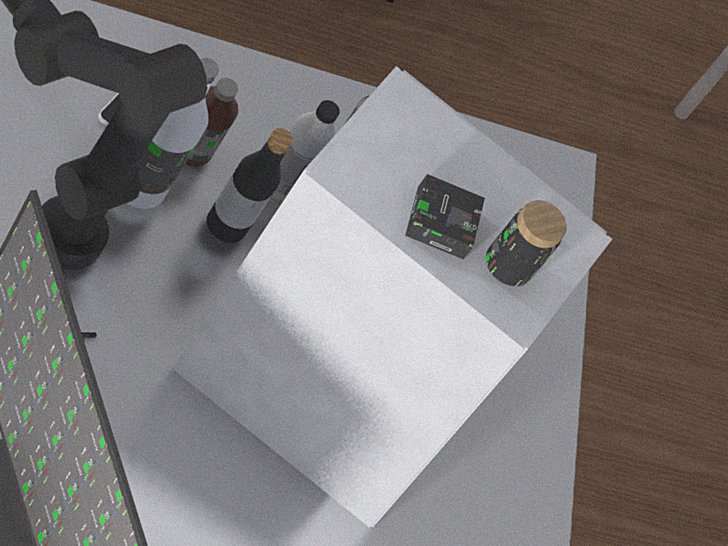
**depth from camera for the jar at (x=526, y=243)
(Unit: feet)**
11.4

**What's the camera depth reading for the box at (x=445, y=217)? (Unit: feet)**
11.6

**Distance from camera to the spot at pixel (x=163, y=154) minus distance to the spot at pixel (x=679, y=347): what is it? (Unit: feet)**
-4.3

